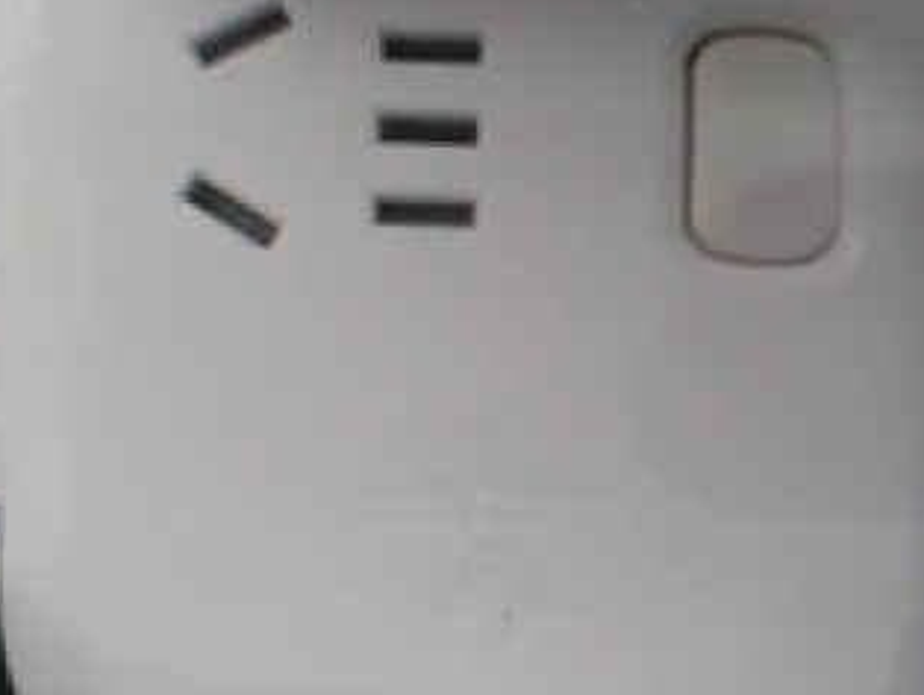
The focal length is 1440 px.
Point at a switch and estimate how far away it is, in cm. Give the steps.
Position in the image: (760, 86)
Edge pixels: (763, 33), (763, 263)
Apparent span = 263 - 33 = 230 px
Actual span ≈ 1.8 cm
Distance = focal length * actual span / apparent span = 1440 * 1.8 / 230 = 11.3 cm
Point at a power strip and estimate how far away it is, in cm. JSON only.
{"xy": [487, 390], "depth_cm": 10.4}
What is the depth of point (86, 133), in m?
0.105
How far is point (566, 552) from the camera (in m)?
0.103
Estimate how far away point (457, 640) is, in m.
0.101
